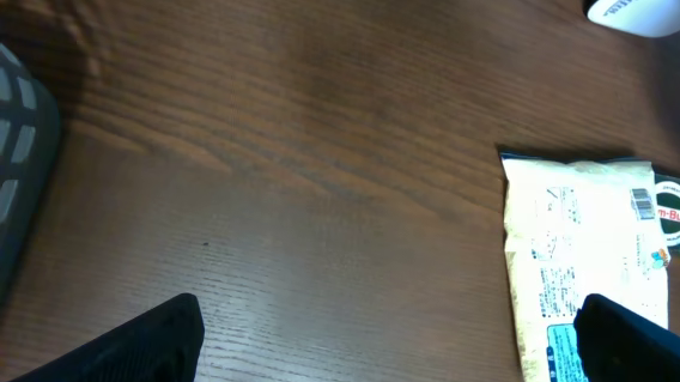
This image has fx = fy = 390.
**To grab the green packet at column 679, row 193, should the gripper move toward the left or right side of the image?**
right

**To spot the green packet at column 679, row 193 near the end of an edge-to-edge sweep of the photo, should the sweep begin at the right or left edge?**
left

